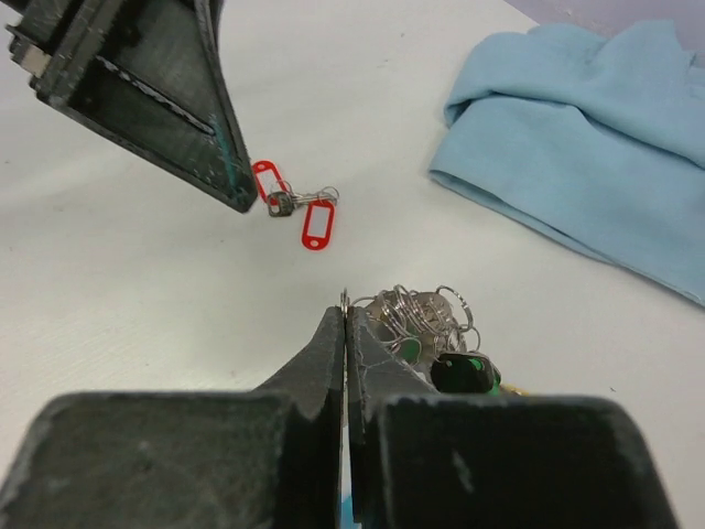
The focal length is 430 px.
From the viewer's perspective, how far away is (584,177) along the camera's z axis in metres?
0.36

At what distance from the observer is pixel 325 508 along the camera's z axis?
6.6cm

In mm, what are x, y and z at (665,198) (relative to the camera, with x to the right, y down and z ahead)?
(256, -55, 347)

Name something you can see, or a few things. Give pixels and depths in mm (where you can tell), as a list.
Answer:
- red-tagged keys [284,204]: 351 mm
- green tag [464,371]

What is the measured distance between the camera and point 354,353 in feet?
0.33

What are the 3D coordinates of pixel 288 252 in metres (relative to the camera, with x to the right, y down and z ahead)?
(-0.049, -0.010, 0.329)

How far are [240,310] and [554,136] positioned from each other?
0.959ft

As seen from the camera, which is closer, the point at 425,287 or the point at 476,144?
the point at 425,287

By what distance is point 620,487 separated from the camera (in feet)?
0.10

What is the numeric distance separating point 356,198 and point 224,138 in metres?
0.19

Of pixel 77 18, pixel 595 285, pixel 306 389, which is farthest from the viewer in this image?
pixel 595 285

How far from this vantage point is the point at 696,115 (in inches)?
15.19

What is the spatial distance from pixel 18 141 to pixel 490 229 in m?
0.41

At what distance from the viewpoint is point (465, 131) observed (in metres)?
0.38

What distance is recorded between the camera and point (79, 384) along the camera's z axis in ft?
0.86

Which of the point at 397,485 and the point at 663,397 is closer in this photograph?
the point at 397,485

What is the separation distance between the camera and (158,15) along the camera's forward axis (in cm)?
16.1

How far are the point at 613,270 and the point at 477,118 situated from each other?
0.17 metres
